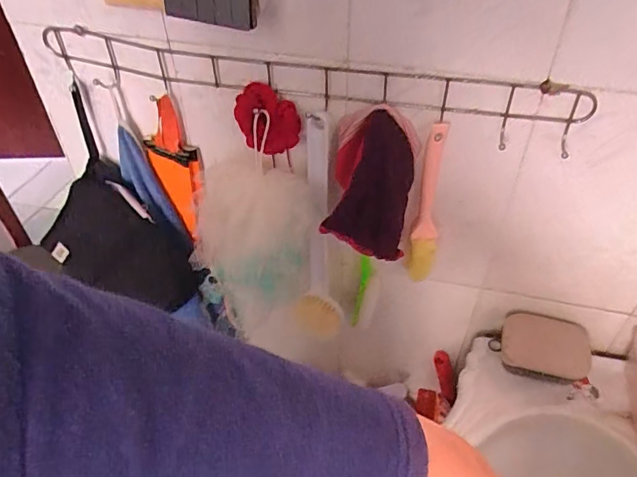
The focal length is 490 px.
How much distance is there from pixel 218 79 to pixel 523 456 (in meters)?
0.583

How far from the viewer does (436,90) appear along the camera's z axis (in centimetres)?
47.5

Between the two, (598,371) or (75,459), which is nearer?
(75,459)

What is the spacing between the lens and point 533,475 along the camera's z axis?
59.6cm

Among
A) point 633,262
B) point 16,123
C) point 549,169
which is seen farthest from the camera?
point 16,123

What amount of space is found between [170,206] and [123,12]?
0.249 metres

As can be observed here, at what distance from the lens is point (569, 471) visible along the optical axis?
1.917 ft

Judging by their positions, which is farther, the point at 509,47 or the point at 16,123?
the point at 16,123

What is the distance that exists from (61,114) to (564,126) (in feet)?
1.958

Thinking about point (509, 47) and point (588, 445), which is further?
point (588, 445)

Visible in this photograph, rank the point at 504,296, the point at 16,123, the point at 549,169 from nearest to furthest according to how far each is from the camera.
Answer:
the point at 549,169
the point at 504,296
the point at 16,123

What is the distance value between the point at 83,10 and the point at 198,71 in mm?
135

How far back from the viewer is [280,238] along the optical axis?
0.556 metres

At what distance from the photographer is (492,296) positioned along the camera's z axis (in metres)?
0.650

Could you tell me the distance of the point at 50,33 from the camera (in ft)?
1.832

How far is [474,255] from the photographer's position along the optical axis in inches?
24.18

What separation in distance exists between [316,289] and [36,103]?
0.440 meters

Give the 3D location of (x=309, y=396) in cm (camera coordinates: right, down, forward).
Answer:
(-0.4, 6.7, 20.7)

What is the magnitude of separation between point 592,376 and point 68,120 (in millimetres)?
775

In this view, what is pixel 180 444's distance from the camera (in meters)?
0.165

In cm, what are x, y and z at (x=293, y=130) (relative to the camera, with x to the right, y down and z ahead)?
(-2.5, -11.4, 52.4)

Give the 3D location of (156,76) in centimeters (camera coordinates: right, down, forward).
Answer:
(-17.3, -17.4, 54.2)

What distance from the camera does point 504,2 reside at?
1.423 ft
